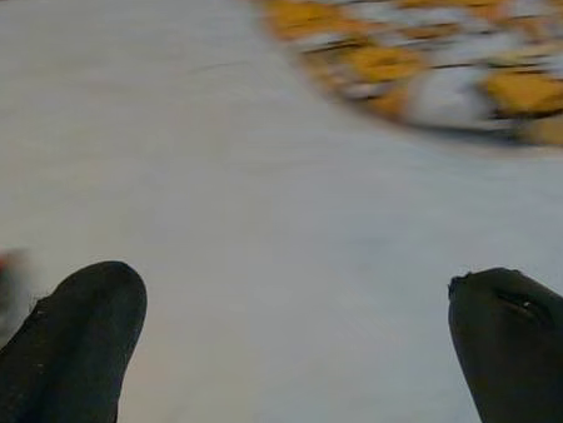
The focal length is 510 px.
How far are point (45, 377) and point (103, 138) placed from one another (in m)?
0.474

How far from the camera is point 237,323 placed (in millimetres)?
321

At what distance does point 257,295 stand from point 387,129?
0.235 meters

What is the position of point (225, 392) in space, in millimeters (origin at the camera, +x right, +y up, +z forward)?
(-32, -103, 284)

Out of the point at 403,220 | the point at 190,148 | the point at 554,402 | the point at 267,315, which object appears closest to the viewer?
the point at 554,402

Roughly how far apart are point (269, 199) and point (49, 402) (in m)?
0.364

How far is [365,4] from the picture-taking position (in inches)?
29.64

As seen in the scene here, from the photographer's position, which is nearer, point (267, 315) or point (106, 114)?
point (267, 315)

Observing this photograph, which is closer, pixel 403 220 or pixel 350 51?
pixel 403 220

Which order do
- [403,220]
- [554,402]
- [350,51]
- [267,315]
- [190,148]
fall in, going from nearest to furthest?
[554,402] < [267,315] < [403,220] < [190,148] < [350,51]

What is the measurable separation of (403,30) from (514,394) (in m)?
0.639

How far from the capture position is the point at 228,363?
0.980 feet

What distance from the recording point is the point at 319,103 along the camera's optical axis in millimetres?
538

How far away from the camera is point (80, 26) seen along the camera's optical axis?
2.552 feet

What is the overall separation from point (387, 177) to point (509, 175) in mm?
99

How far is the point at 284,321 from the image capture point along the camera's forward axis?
1.061ft

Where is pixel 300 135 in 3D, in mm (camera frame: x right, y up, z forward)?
(18, 71, 494)

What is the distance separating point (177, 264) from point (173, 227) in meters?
0.043

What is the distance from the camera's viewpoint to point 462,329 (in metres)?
0.096

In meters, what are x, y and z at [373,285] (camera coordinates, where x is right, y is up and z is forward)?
(0.062, -0.051, 0.348)

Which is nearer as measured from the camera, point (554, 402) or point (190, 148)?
point (554, 402)

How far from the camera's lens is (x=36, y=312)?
0.255 ft

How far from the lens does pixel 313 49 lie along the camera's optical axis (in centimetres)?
63.7
